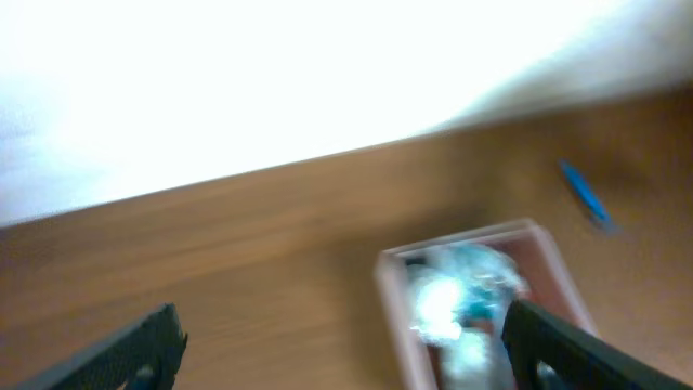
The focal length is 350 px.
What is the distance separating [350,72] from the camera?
45.0cm

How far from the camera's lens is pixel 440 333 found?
360mm

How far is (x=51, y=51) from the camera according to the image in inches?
12.45

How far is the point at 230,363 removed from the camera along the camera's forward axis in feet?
1.419

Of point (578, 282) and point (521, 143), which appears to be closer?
point (578, 282)

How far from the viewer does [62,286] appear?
471mm

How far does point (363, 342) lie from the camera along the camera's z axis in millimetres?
446

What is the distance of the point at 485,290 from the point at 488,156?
30.0cm

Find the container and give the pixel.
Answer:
(386, 270)

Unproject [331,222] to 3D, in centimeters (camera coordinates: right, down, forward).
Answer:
(-2.4, 3.9, 51.8)

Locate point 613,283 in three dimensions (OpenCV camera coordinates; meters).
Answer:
(0.370, 0.122, 0.486)

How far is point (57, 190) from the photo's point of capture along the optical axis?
0.472 metres

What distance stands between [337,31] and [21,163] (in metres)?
0.404

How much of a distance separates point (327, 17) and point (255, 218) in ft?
0.955

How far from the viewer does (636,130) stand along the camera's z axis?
60.7 cm

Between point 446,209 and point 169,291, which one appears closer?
point 169,291

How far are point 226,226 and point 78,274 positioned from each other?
0.677 ft

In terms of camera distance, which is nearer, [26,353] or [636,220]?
[26,353]

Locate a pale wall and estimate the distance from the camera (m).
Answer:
(271, 75), 0.416 m
